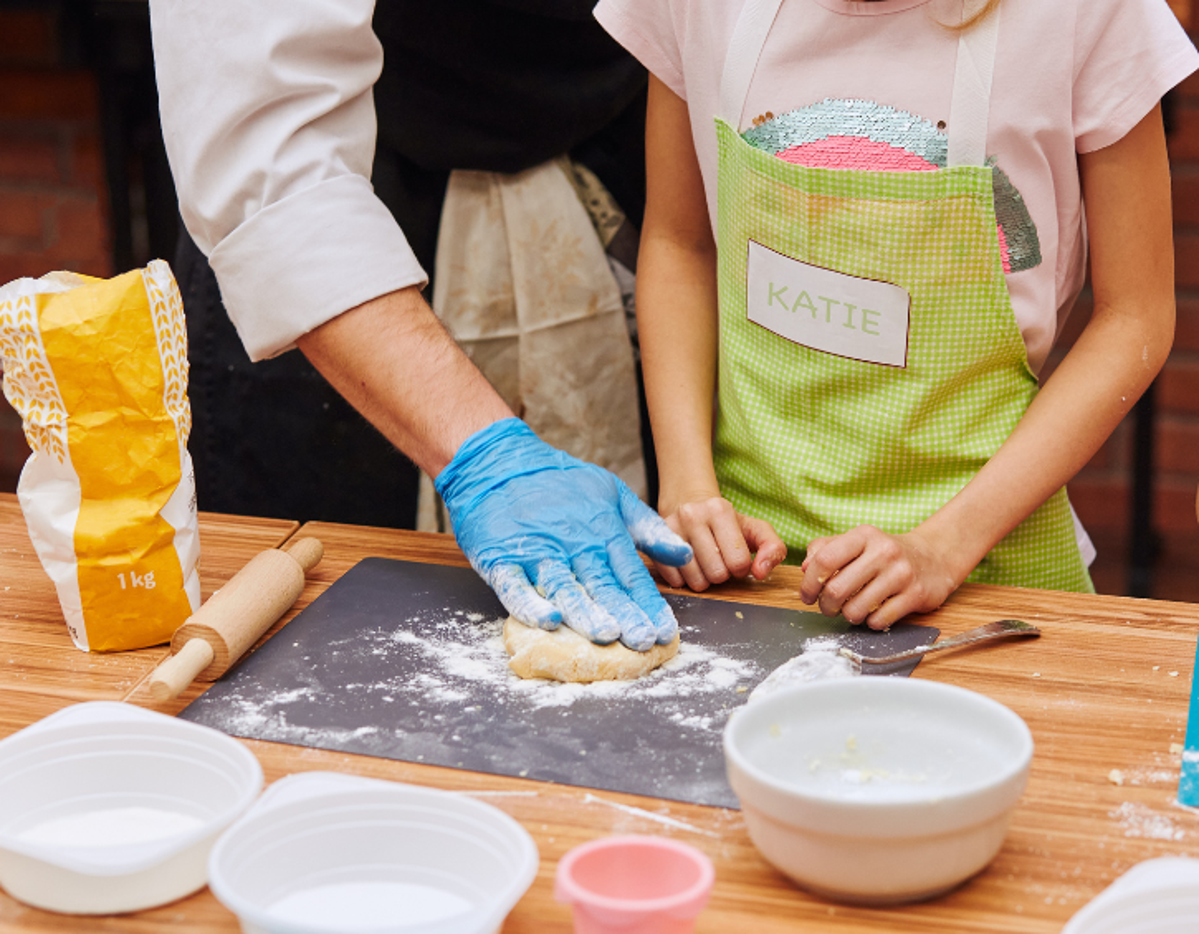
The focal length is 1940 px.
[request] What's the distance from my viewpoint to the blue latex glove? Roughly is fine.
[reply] 1.3 metres
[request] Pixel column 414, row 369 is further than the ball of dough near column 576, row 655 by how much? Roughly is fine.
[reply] 0.2 metres
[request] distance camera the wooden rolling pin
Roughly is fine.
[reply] 1.2 metres
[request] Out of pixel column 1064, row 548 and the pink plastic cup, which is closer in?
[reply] The pink plastic cup
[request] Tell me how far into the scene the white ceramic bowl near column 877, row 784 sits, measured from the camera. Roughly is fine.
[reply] 1.0 metres
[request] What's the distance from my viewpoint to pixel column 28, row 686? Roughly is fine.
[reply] 1.2 metres
